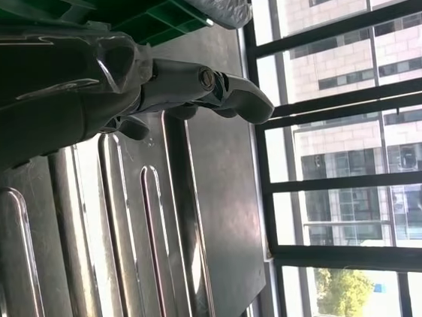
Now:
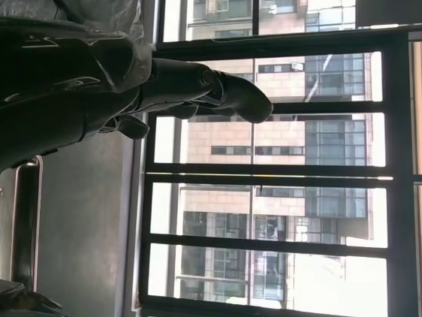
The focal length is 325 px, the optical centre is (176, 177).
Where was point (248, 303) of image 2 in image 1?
[394, 244]
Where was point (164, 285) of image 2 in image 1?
[292, 234]
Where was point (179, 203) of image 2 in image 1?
[295, 147]
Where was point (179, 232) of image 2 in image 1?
[300, 178]
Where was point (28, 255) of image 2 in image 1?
[191, 209]
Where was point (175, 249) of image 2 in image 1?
[298, 196]
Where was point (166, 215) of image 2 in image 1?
[283, 162]
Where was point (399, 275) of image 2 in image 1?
out of view
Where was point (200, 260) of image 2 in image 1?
[324, 205]
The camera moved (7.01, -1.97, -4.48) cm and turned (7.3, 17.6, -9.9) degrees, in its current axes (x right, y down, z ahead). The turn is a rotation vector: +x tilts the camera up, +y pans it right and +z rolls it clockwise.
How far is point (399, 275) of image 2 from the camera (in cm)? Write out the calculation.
Same point in image 1: out of view, so can't triangulate
Depth by eye ≈ 241.1 cm
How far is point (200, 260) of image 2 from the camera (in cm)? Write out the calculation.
Same point in image 1: (324, 205)
Lens distortion: small
Corrected for the turn = (324, 205) rotated by (-7.3, -17.6, 9.9) degrees = (208, 259)
Shift in x = 208 − 200 = 8 px, too small to triangulate
Depth by eye ≈ 292.2 cm
